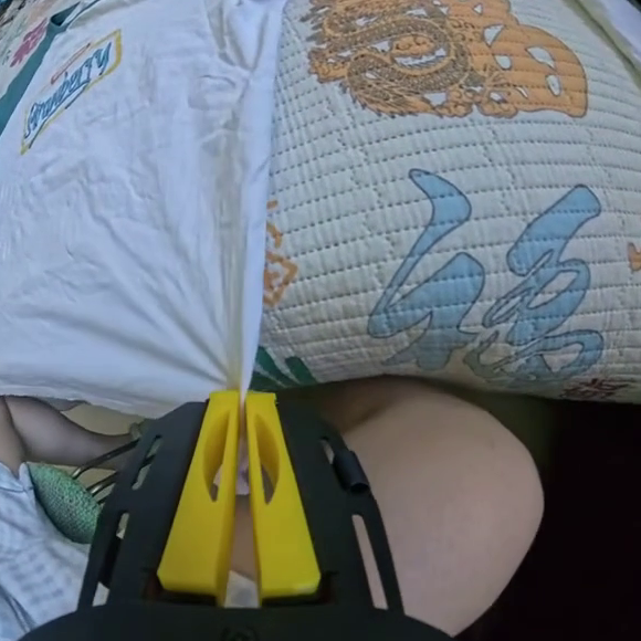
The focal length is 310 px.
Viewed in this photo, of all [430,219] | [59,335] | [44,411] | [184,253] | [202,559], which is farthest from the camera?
[44,411]

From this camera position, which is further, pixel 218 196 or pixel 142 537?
pixel 218 196

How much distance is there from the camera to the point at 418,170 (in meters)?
0.160

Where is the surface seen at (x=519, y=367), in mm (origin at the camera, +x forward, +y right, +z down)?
(177, 125, 21)

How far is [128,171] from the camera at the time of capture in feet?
0.692

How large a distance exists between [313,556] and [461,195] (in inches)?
6.73

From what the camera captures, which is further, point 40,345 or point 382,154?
point 40,345

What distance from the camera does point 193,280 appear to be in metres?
0.195

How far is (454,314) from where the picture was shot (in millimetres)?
164

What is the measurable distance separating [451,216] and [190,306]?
16.5 cm

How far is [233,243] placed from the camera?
185 mm

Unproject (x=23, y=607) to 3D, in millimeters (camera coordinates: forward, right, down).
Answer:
(105, -257, 247)

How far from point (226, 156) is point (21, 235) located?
0.969 ft

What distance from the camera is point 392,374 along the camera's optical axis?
0.243 metres

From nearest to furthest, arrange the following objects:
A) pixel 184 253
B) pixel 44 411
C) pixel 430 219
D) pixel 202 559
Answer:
pixel 202 559 < pixel 430 219 < pixel 184 253 < pixel 44 411

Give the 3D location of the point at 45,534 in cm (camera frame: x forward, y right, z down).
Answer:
(20.6, -31.8, 23.9)

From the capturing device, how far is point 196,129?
7.76 inches

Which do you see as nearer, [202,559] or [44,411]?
[202,559]

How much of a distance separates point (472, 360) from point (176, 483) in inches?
7.01

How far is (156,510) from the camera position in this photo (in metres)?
0.056

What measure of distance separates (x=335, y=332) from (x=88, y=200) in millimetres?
242

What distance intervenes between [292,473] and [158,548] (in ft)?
0.131

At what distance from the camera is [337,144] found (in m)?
0.173
